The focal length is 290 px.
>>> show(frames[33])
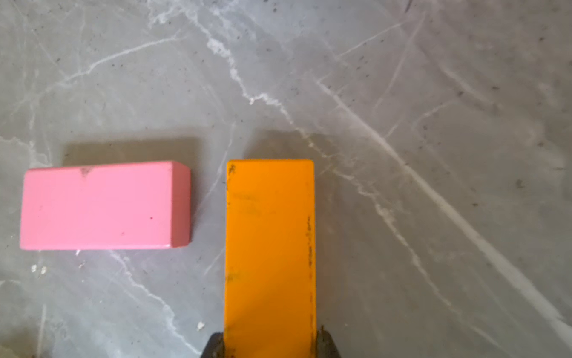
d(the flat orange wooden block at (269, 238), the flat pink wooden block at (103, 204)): 6.4 centimeters
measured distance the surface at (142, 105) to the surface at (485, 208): 13.5 centimeters
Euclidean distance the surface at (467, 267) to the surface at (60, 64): 18.4 centimeters
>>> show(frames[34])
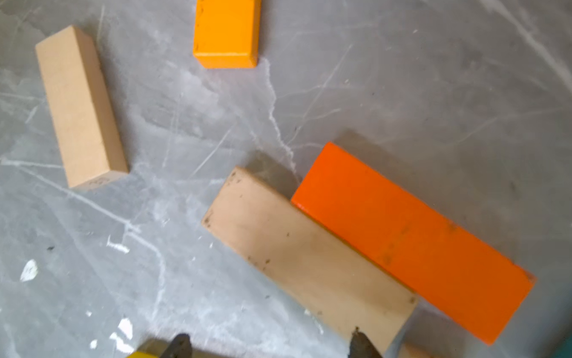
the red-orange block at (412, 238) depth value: 11.7 centimeters
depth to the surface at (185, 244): 14.1 centimeters
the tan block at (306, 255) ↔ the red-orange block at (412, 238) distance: 4.2 centimeters
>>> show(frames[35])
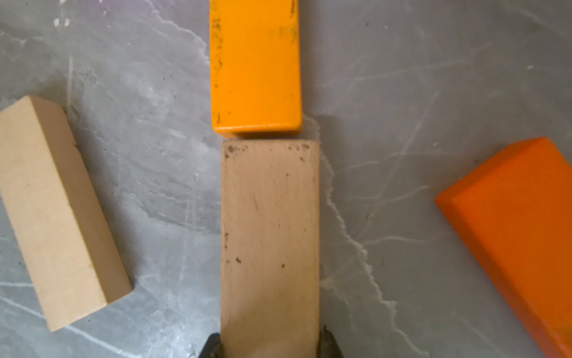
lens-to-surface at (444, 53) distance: 9.8 centimeters
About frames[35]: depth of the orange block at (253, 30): 9.0 centimeters
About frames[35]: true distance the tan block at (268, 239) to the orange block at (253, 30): 6.0 centimeters
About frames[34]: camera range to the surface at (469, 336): 12.6 centimeters
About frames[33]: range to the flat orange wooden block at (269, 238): 8.4 centimeters
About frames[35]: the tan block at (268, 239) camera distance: 8.3 centimeters
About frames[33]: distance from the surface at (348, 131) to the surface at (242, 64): 5.0 centimeters
